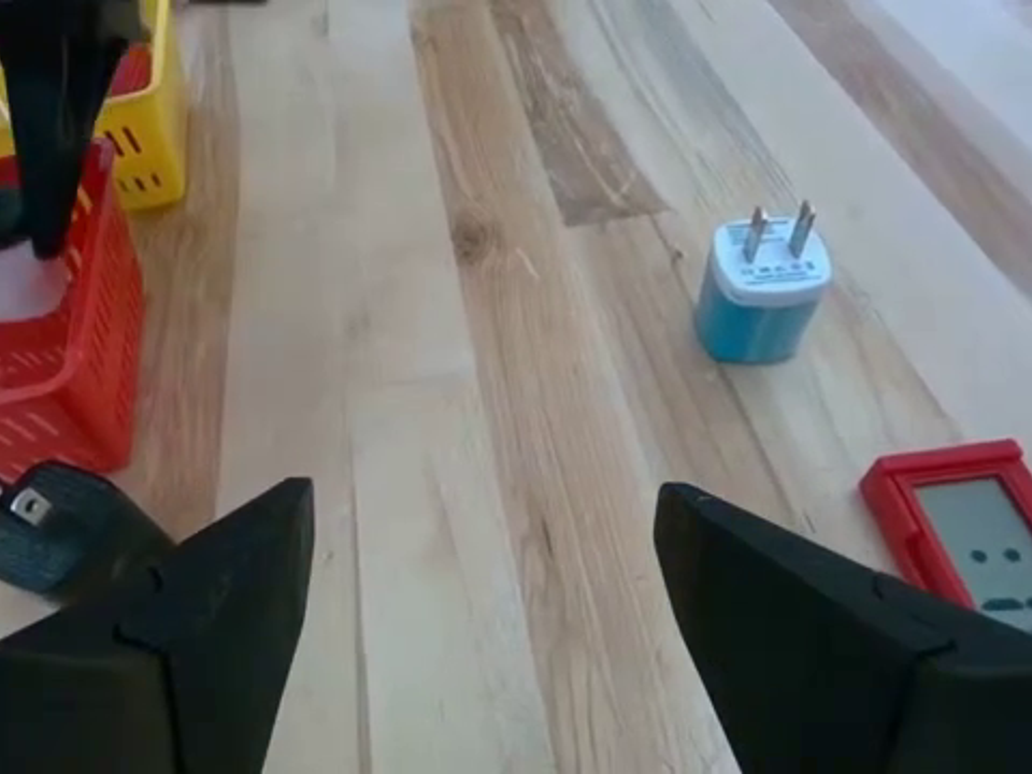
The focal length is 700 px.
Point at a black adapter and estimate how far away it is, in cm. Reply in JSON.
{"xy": [56, 534], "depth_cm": 17.3}
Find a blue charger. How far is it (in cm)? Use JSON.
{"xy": [762, 289], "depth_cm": 19.5}
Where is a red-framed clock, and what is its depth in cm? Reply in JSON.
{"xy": [994, 536], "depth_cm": 16.9}
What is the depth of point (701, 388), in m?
0.22
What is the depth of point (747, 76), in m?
0.31
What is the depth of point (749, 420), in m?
0.21
